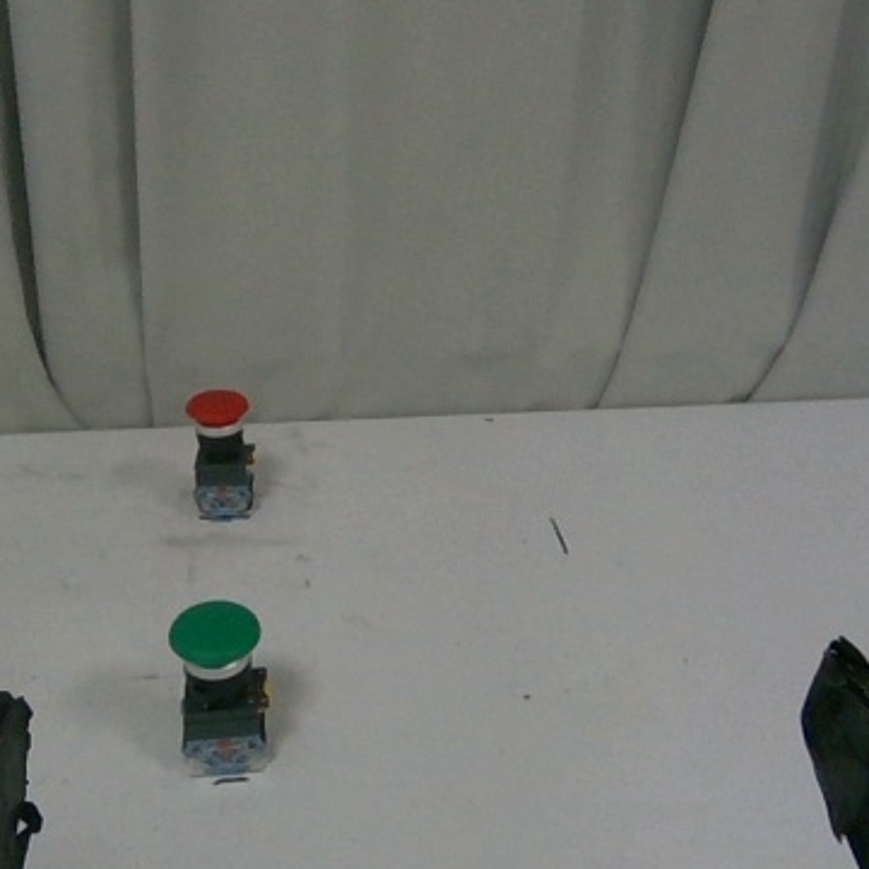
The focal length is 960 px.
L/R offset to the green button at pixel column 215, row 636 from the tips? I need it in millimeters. 46 mm left
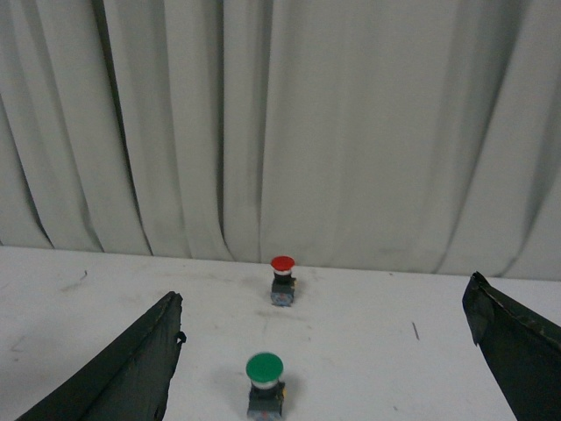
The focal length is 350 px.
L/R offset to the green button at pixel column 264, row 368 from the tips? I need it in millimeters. 25 mm left
